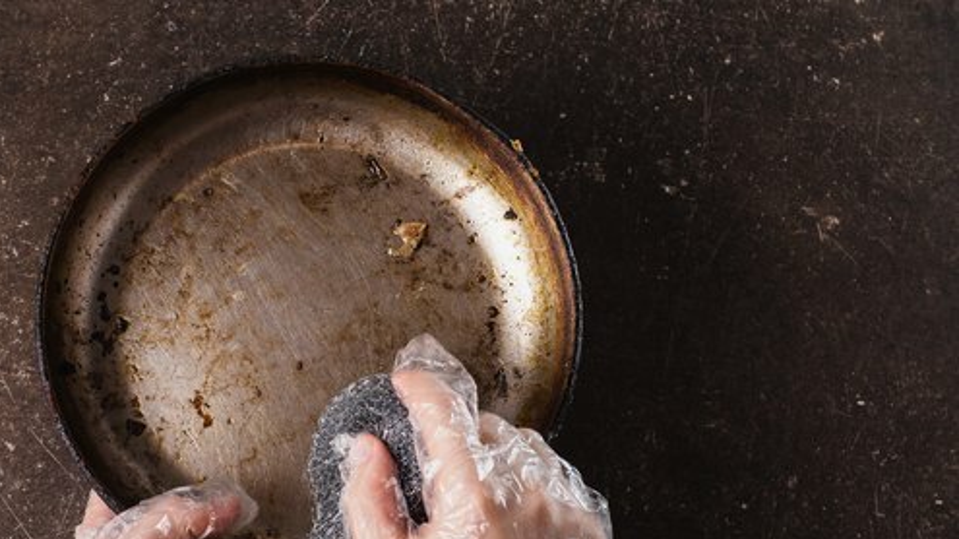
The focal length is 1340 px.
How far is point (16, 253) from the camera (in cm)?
64.5
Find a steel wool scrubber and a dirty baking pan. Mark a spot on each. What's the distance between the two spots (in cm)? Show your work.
Steel wool scrubber: pixel (332, 448), depth ≈ 57.3 cm
Dirty baking pan: pixel (291, 285), depth ≈ 60.8 cm
Difference in the image plane ≈ 7.5 cm
Depth difference = 60.8 − 57.3 = 3.5 cm
Total distance = √(difference in the image plane² + depth difference²) = √(7.5² + 3.5²) = 8.3 cm
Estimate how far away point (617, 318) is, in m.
0.65
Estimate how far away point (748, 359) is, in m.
0.65
